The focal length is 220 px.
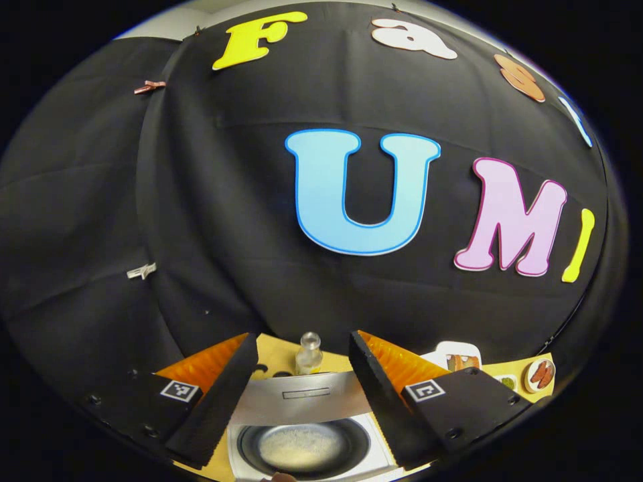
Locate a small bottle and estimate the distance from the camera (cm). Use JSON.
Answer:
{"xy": [309, 351], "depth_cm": 39.0}

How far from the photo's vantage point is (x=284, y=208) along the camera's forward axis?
1.569ft

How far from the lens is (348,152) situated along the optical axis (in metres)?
0.411

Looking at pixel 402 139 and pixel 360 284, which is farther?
pixel 360 284

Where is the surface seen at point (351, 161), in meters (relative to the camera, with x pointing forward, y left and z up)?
(0.418, -0.067, 0.189)

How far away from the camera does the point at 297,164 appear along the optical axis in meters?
0.439

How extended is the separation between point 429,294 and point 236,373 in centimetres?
48.7

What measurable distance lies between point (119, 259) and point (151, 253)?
119mm

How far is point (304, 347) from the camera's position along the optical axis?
39.1cm

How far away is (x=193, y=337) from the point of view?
0.602m

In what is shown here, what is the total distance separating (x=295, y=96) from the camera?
37.8 centimetres

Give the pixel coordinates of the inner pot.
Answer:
(305, 447)

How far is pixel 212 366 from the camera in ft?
0.295

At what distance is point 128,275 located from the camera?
0.449 m

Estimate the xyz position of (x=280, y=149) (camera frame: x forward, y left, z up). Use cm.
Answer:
(43.5, 8.8, 23.4)

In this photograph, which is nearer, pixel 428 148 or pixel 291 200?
pixel 428 148

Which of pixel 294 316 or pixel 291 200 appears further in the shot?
pixel 294 316

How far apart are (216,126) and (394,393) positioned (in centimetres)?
61.6

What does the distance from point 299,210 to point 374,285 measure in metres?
0.262
